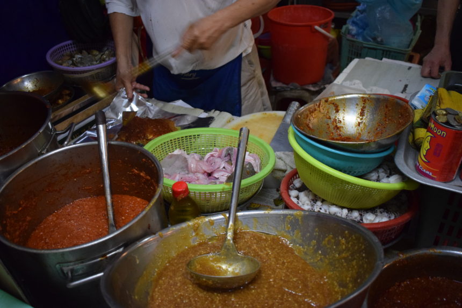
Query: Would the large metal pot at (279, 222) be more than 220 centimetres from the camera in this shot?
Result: no
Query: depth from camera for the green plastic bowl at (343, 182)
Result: approx. 108.1 centimetres
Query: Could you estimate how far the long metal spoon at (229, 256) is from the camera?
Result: approx. 97.5 centimetres
